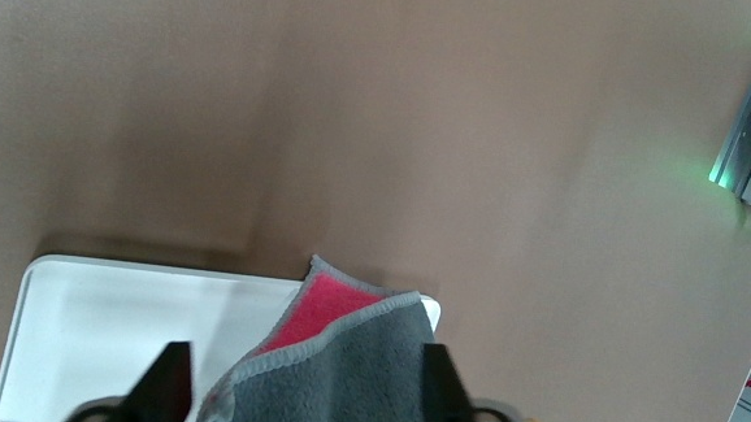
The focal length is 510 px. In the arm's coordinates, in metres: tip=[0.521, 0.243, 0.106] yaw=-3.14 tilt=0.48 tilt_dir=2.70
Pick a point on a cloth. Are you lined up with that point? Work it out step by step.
Cloth: pixel (322, 403)
Where the gripper would land: (299, 350)
Offset right in the image ≈ 0.005 m
Offset up in the image ≈ -0.018 m
Image right, in the arm's axes = (cos(yaw), sin(yaw)) = (cos(-3.14), sin(-3.14)) = (-1.000, -0.002)
Image up, in the arm's axes = (-sin(yaw), cos(yaw)) = (0.002, -1.000)
Move = offset right × image right + offset up × image up = 0.005 × (-1.000, -0.002) + (-0.018) × (0.002, -1.000) = (-0.005, 0.018) m
Goal = tip + move = (0.521, 0.243) + (-0.005, 0.018) = (0.516, 0.261) m
Length of the move = √((-0.005)² + 0.018²) = 0.019 m
Lined up (within 0.02 m)? 0.019 < 0.02, so yes
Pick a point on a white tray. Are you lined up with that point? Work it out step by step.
White tray: pixel (94, 321)
Where the gripper would land: (299, 350)
Offset right in the image ≈ -0.068 m
Offset up in the image ≈ -0.032 m (measured parallel to the ground, though from here the point appears above the landing spot)
Image right, in the arm's axes = (cos(yaw), sin(yaw)) = (cos(-3.14), sin(-3.14)) = (-1.000, -0.002)
Image up, in the arm's axes = (-sin(yaw), cos(yaw)) = (0.002, -1.000)
Move = offset right × image right + offset up × image up = -0.068 × (-1.000, -0.002) + (-0.032) × (0.002, -1.000) = (0.068, 0.032) m
Goal = tip + move = (0.521, 0.243) + (0.068, 0.032) = (0.589, 0.275) m
Length of the move = √(0.068² + 0.032²) = 0.075 m
Lined up (within 0.02 m)? 0.075 ≥ 0.02, so no
